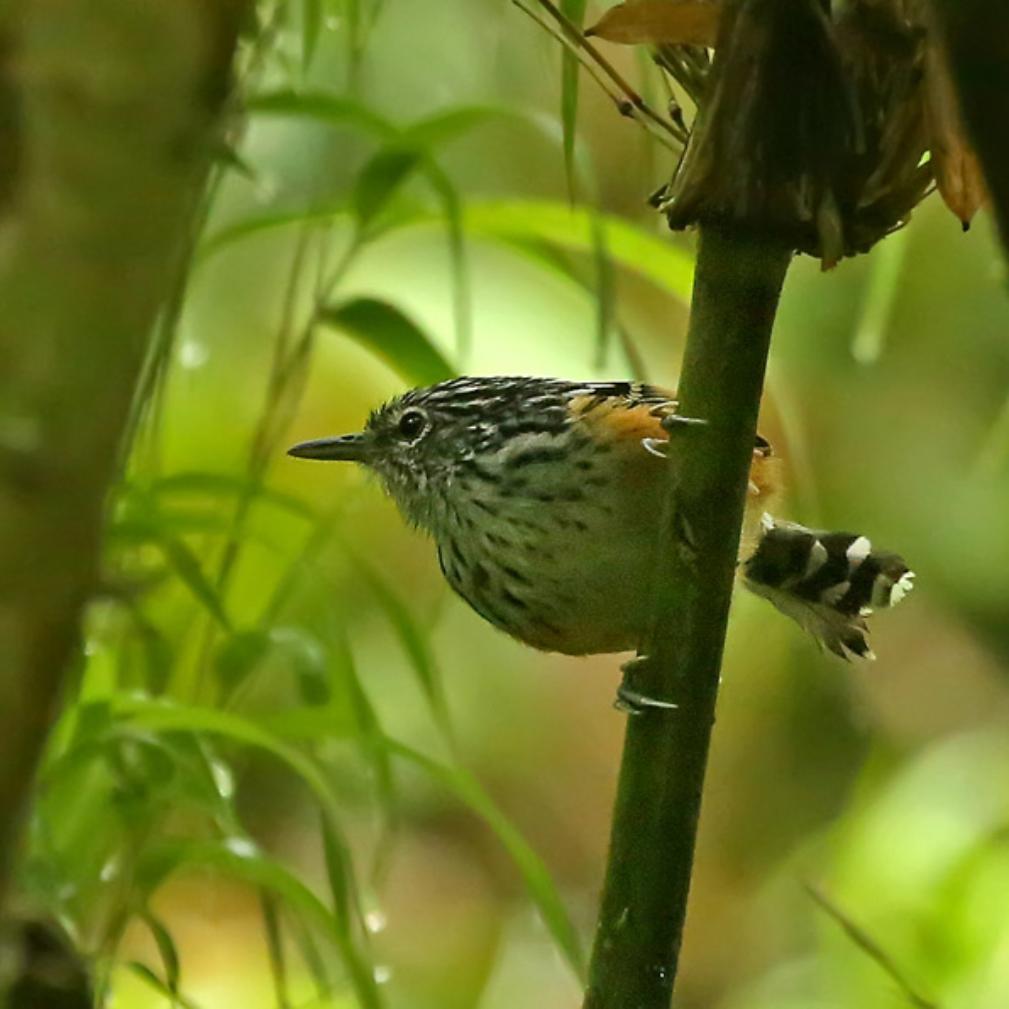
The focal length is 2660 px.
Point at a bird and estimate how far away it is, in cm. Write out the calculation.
Location: (588, 513)
Endpoints: (293, 447), (893, 605)
Apparent size = √((893 - 293)² + (605 - 447)²) = 620 px
Actual size ≈ 13.8 cm
Depth = focal length · actual size / apparent size = 2660 · 13.8 / 620 = 59.2 cm
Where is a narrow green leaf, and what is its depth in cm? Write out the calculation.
Location: (513, 849)
Endpoints: (395, 740), (584, 974)
Apparent size = √((584 - 395)² + (974 - 740)²) = 301 px
Actual size ≈ 6.1 cm
Depth = focal length · actual size / apparent size = 2660 · 6.1 / 301 = 53.9 cm
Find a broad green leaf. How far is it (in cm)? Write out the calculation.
Location: (390, 339)
Endpoints: (332, 305), (451, 376)
Apparent size = √((451 - 332)² + (376 - 305)²) = 139 px
Actual size ≈ 3.0 cm
Depth = focal length · actual size / apparent size = 2660 · 3.0 / 139 = 57.4 cm
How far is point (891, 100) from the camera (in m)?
0.420
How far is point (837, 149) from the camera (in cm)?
42.1
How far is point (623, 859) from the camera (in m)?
0.429
